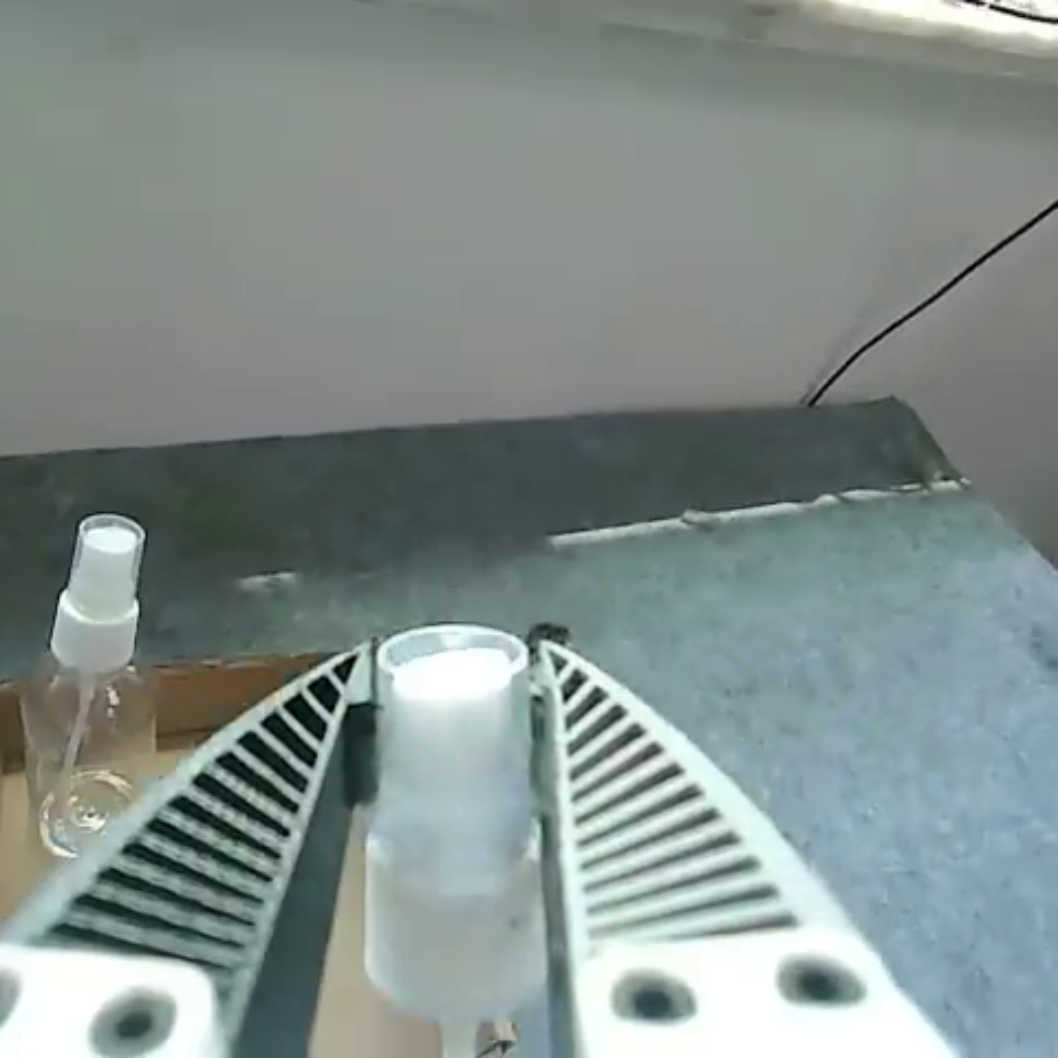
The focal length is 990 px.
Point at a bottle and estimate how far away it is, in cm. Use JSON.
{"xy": [87, 704], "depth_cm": 30.0}
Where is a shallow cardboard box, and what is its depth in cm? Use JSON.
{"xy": [206, 695], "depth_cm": 38.9}
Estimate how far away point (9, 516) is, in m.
0.459
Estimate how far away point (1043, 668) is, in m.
0.563
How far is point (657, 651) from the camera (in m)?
0.498
